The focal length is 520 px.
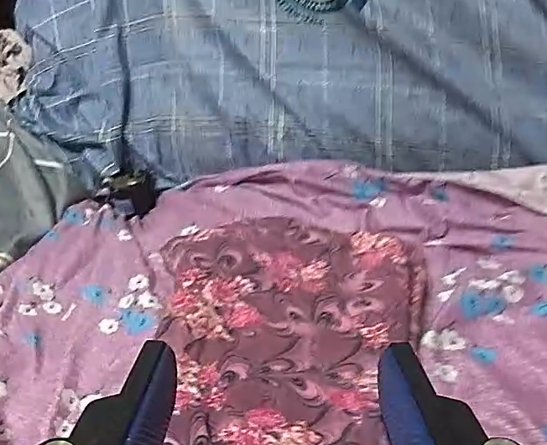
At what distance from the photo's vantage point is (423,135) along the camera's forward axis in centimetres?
63.3

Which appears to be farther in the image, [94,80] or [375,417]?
[94,80]

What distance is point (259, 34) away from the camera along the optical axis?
0.668 meters

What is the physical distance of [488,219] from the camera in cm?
54.5

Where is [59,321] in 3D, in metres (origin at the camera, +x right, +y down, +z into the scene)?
(-0.217, 0.100, 0.485)

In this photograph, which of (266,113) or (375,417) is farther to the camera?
(266,113)

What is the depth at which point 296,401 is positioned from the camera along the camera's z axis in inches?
13.71

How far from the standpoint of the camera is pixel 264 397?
1.156 ft

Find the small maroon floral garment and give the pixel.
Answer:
(279, 341)

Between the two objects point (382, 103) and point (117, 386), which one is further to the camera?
point (382, 103)

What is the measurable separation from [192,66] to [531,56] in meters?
0.459

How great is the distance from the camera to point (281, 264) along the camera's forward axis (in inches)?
18.09

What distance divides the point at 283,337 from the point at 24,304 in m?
0.298

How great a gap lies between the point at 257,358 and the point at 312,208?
27.3cm

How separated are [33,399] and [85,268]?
0.188 metres

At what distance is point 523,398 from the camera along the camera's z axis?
349 mm

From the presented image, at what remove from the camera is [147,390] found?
0.332 ft

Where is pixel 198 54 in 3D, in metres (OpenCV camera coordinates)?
(-0.105, -0.236, 0.695)
